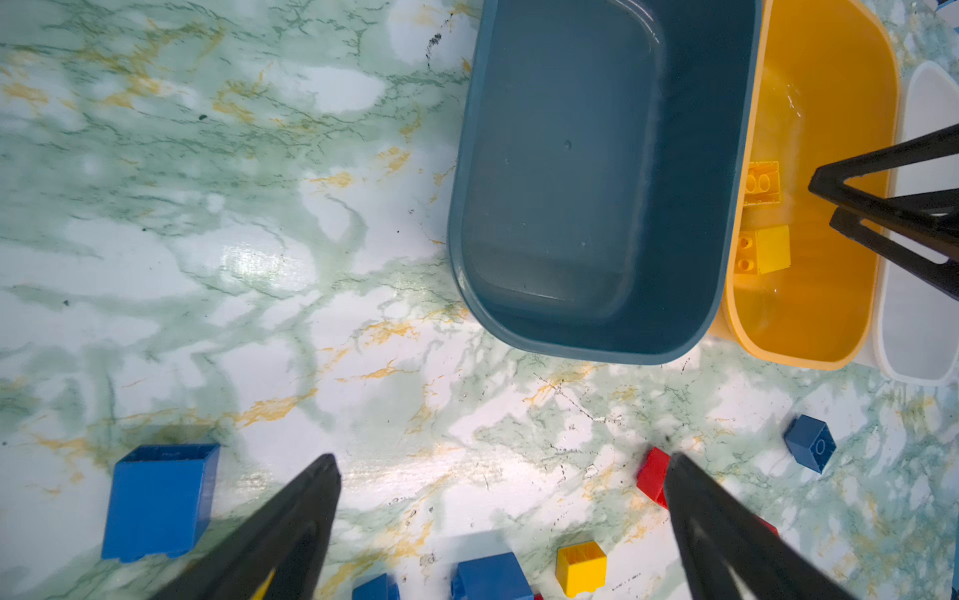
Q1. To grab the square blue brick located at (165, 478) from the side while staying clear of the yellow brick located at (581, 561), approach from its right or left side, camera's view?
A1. left

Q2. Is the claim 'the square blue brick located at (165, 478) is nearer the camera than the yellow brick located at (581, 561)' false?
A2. no

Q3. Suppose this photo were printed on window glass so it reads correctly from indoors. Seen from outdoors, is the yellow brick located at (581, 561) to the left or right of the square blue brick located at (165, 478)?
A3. left

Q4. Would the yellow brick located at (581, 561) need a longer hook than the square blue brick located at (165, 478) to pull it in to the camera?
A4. yes

